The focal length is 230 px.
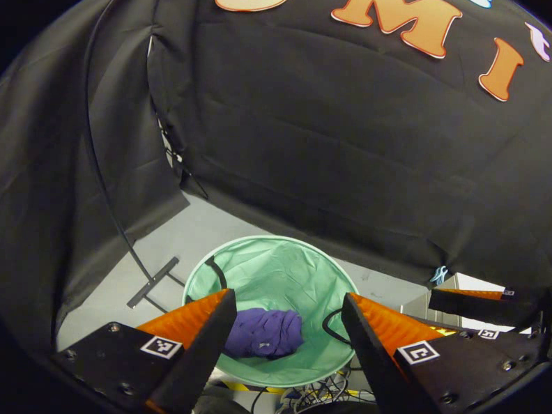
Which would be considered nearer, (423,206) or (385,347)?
(385,347)

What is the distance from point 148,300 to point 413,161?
118.0 centimetres

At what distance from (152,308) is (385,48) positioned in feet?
4.28

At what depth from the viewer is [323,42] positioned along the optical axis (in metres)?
0.45

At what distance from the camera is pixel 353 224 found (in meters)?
0.89

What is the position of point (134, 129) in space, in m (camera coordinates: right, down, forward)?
(-0.572, -0.340, 0.711)

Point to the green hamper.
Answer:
(295, 265)

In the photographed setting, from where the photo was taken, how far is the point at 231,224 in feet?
3.53

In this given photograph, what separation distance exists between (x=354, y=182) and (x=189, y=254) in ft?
2.56

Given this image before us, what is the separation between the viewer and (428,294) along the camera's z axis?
1.672 ft

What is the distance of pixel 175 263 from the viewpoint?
89.9 cm

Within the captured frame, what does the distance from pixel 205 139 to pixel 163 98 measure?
0.28 m

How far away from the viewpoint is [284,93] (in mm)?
614

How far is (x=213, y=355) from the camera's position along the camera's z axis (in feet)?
0.32

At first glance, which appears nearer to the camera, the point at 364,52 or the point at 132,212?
the point at 364,52

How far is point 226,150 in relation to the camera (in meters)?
0.86

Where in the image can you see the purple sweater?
[263,332]

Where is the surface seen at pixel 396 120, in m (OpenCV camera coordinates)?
(0.356, -0.292, 0.547)

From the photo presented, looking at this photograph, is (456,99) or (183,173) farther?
(183,173)
